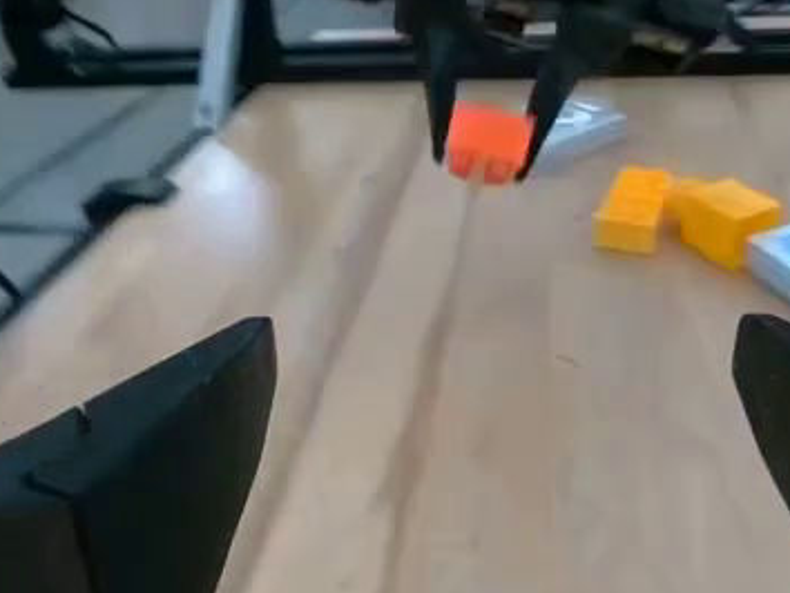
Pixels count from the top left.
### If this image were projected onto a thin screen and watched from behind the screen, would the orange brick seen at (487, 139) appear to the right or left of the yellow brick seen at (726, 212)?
Right.

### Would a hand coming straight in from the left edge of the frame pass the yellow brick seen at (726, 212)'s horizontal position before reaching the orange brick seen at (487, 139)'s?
No.

